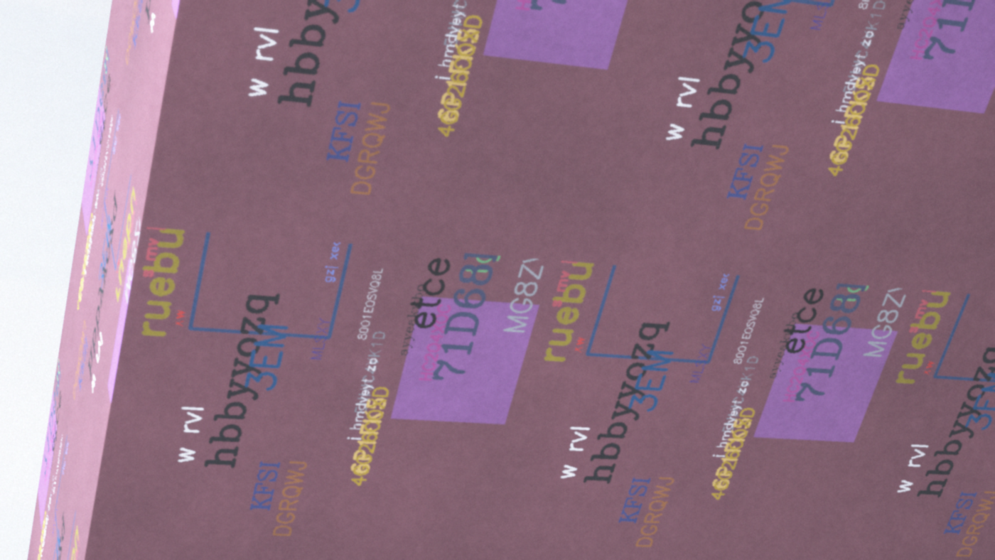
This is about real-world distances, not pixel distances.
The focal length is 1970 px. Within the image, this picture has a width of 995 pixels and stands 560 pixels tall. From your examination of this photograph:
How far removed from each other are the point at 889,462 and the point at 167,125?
0.140m

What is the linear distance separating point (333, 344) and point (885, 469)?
0.102 metres

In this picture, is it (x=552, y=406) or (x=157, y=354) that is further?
(x=552, y=406)

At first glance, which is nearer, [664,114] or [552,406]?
[664,114]

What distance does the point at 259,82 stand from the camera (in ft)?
0.878

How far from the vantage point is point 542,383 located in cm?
30.7

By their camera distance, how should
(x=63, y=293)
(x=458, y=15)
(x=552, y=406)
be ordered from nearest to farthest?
1. (x=458, y=15)
2. (x=552, y=406)
3. (x=63, y=293)

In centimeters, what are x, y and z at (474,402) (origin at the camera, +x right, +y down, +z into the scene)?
(-0.4, 1.9, 30.6)

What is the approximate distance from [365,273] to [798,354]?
0.245 ft

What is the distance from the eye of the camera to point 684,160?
29.2 cm

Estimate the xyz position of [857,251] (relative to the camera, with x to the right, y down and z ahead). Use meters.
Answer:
(0.056, -0.005, 0.309)

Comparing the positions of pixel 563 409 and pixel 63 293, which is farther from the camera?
pixel 63 293

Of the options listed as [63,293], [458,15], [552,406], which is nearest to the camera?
[458,15]

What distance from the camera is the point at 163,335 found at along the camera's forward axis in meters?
0.286

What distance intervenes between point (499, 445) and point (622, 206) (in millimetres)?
45

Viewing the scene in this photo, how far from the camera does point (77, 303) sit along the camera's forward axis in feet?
1.094

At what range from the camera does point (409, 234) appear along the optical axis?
28.7 cm

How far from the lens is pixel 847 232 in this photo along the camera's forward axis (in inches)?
12.06

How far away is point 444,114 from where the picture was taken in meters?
0.277

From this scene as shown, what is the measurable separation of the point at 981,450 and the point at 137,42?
159mm

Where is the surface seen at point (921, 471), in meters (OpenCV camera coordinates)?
(0.073, 0.033, 0.338)

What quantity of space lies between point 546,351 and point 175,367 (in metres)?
0.057

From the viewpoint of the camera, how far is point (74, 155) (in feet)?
1.906
